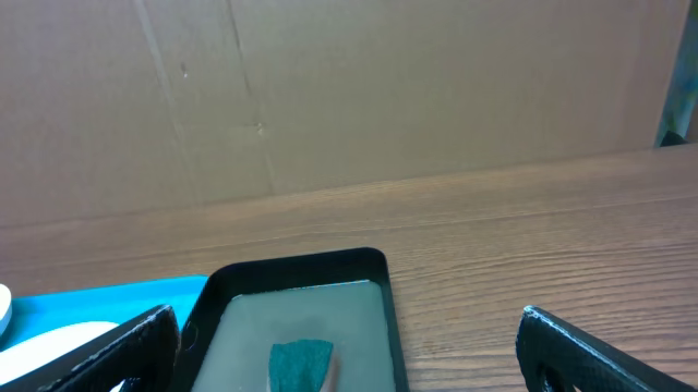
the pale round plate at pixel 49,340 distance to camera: 34.7 centimetres
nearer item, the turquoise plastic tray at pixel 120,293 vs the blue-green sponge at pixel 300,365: The blue-green sponge
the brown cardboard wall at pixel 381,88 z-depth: 57.5 centimetres
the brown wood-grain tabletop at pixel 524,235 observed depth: 42.8 centimetres
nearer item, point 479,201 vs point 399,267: Point 399,267
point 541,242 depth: 41.3 centimetres
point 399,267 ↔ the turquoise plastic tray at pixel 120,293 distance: 33.2 centimetres
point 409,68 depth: 56.1 centimetres
